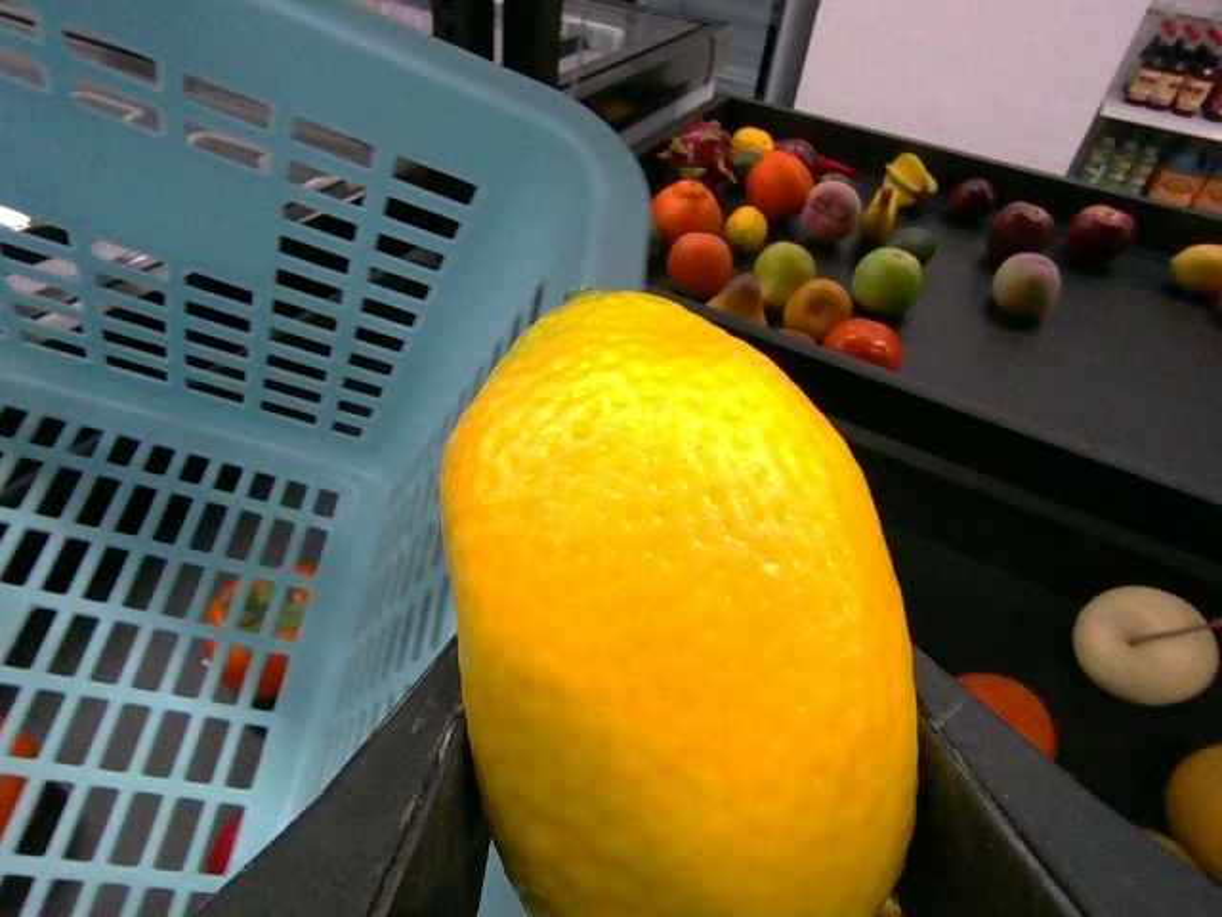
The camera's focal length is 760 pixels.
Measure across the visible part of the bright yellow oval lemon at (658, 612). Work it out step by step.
Real size ≈ 4.4 cm
Endpoints: (457, 634), (897, 586)
Size in pixels = √((897 - 457)² + (634 - 586)²) = 443 px
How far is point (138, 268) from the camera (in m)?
0.28
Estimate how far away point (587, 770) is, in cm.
6.5
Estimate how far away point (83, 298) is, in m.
0.27
